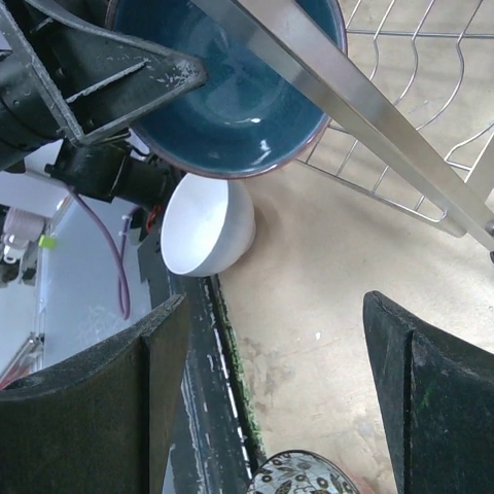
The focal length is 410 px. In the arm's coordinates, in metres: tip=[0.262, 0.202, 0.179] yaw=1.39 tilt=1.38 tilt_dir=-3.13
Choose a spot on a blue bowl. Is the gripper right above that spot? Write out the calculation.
Blue bowl: at (242, 126)
Spot straight below the gripper: (458, 349)
Offset right in the image: about -0.066 m
Offset up in the image: about 0.140 m
Image right, in the arm's axes = (cos(yaw), sin(yaw)) = (cos(1.39), sin(1.39)) = (0.180, 0.984)
Image up, in the arm's axes = (-sin(yaw), cos(yaw)) = (-0.984, 0.180)
Move = offset right * image right + offset up * image up = -0.066 * (0.180, 0.984) + 0.140 * (-0.984, 0.180) = (-0.150, -0.040) m
Goal = tip + move = (0.262, 0.202) + (-0.150, -0.040) = (0.112, 0.162) m
Length of the move = sqrt((-0.150)^2 + (-0.040)^2) = 0.155 m
Lined up (within 0.02 m)? 0.155 >= 0.02, so no
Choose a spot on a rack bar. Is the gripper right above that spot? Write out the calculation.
Rack bar: at (276, 30)
Spot straight below the gripper: (458, 349)
Offset right in the image: about 0.057 m (as if seen from straight overhead; perspective puts the point's pixel left of the landing spot)
Offset up in the image: about 0.037 m
Image right, in the arm's axes = (cos(yaw), sin(yaw)) = (cos(1.39), sin(1.39)) = (0.180, 0.984)
Image up, in the arm's axes = (-sin(yaw), cos(yaw)) = (-0.984, 0.180)
Move = offset right * image right + offset up * image up = 0.057 * (0.180, 0.984) + 0.037 * (-0.984, 0.180) = (-0.026, 0.063) m
Goal = tip + move = (0.262, 0.202) + (-0.026, 0.063) = (0.236, 0.265) m
Length of the move = sqrt((-0.026)^2 + 0.063^2) = 0.068 m
Lined up (within 0.02 m)? 0.068 >= 0.02, so no
